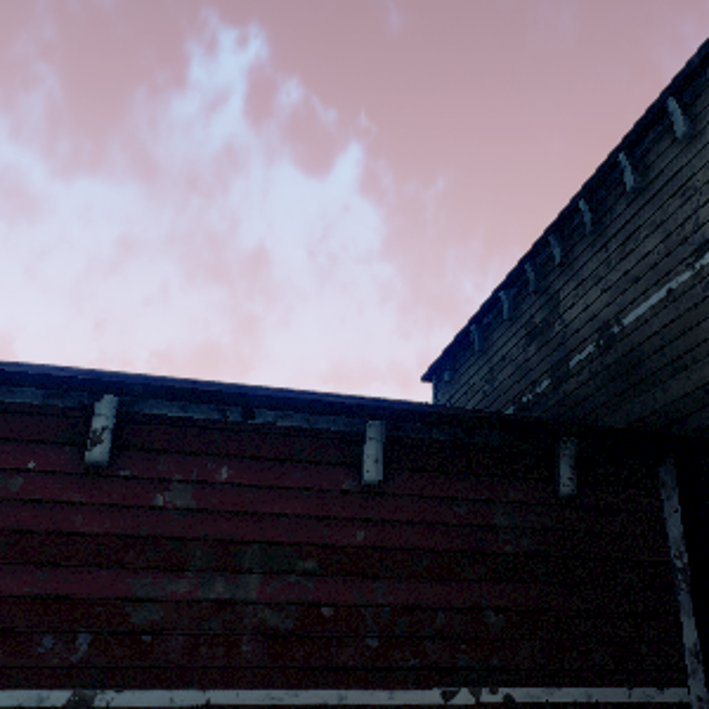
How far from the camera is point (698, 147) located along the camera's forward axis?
7.81m

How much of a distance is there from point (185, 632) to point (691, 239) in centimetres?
616

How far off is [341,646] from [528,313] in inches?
290

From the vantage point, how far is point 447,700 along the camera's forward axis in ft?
19.6

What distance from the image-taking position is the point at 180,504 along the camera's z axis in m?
6.09

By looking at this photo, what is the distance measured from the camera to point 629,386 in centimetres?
881

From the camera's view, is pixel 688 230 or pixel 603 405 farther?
pixel 603 405

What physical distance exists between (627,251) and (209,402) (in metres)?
5.67

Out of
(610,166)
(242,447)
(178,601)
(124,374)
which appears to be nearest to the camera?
(178,601)

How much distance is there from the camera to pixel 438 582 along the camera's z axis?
6279 mm

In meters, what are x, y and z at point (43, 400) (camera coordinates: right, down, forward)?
(-2.35, 0.32, 6.15)

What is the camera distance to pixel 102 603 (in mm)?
5772

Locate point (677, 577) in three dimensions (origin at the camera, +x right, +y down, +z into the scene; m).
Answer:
(2.87, 1.96, 6.67)

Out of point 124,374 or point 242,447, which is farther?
point 124,374

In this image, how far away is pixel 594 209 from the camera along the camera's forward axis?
397 inches

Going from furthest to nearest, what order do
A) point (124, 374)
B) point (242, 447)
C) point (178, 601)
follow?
point (124, 374) > point (242, 447) > point (178, 601)

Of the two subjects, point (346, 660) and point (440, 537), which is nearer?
point (346, 660)

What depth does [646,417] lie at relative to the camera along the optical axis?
8.43 metres

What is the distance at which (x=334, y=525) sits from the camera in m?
6.28

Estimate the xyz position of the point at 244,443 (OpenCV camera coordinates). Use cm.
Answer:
(-86, 69, 636)

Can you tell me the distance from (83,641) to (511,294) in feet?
29.5

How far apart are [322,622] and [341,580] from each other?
0.33 metres

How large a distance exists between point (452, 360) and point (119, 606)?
10.8 metres
